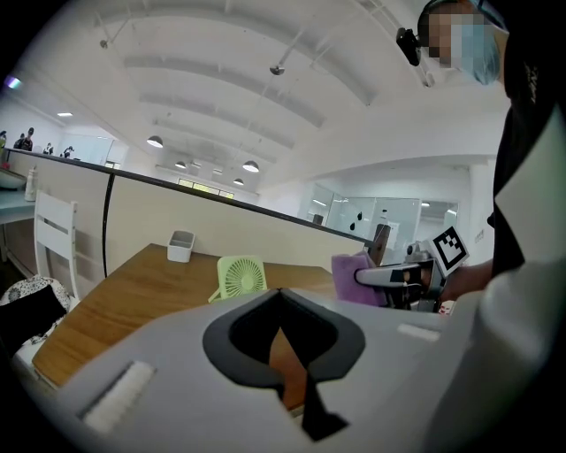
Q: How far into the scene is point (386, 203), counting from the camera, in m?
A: 3.131 m
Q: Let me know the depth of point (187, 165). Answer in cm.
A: 492.7 cm
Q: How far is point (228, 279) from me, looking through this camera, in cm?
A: 26.1 cm
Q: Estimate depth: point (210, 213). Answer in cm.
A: 56.9 cm
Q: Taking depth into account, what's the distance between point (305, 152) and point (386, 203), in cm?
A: 279.8 cm
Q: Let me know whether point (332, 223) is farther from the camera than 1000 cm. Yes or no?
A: no
